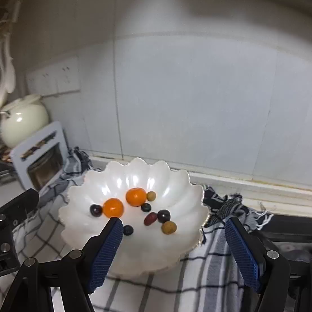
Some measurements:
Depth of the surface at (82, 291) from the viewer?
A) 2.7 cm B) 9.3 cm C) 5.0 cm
C)
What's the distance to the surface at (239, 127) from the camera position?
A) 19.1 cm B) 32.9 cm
B)
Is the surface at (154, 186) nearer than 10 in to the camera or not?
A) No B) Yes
A)
